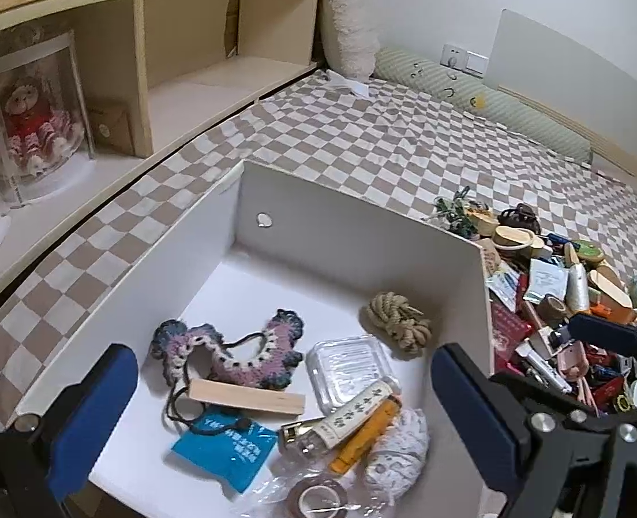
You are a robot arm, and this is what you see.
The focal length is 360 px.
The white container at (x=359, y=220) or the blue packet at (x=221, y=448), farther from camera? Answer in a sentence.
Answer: The more distant is the white container.
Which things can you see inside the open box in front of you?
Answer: I can see a crocheted piece with dark cords, a wooden block, a blue packet, a clear plastic case, a tube with a pale label, an orange stick-like item, a bundle of tan rope, a bundle of white cord and a roll of tape.
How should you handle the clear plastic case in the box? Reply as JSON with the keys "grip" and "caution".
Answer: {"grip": "hold it lightly by opposite edges", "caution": "avoid squeezing hard, as thin plastic may crack or bend"}
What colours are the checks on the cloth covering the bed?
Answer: White and greyish brown
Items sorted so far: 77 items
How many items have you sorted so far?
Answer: I have sorted 77 items so far.
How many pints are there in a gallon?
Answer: 8 pints
